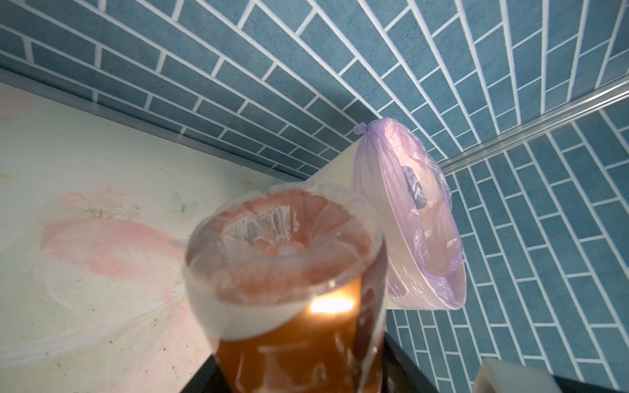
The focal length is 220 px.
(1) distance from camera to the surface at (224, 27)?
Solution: It's about 27.5 cm away.
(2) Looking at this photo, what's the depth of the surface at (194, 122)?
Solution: It's roughly 40.9 cm from the lens.
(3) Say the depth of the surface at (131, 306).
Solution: 29.1 cm from the camera.
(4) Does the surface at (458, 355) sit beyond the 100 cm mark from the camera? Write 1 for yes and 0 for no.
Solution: 0
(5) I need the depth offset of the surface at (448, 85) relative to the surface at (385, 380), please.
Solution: About 32.1 cm.
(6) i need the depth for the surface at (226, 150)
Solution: Around 48.7 cm.
